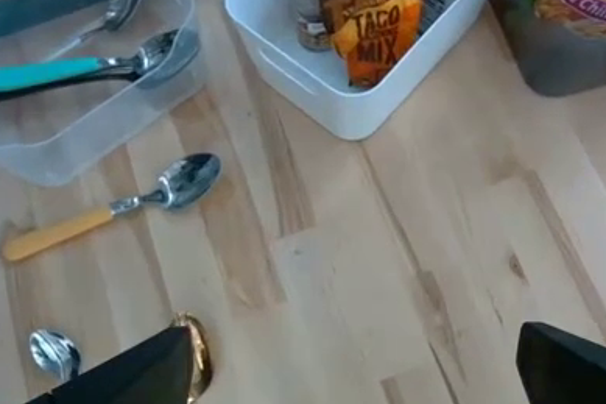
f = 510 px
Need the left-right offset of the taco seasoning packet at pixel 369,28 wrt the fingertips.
right 2.4 centimeters
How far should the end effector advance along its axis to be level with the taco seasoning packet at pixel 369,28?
about 29.2 centimeters
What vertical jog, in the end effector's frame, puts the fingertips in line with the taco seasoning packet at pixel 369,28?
up 8.6 centimeters
